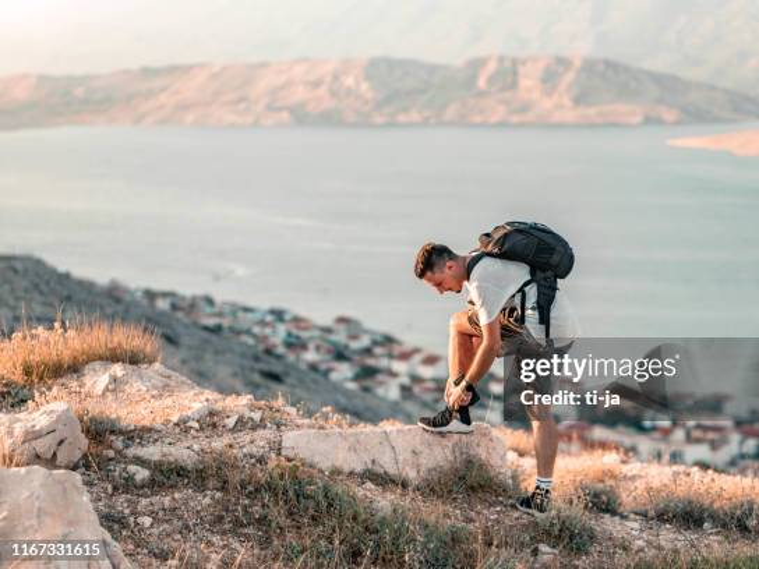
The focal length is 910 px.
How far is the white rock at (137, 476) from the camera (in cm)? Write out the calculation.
Endpoints: (124, 472), (150, 472)
Actual size ≈ 13.4 cm
Apparent size = 150 - 124 = 26 px
Distance from the camera = focal length × actual size / apparent size = 910 × 13.4 / 26 = 469.0 cm
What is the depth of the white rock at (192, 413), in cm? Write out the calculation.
Endpoints: (175, 423), (206, 402)
Actual size ≈ 22.7 cm
Apparent size = √((206 - 175)² + (423 - 402)²) = 37 px
Distance from the camera = focal length × actual size / apparent size = 910 × 22.7 / 37 = 558.3 cm
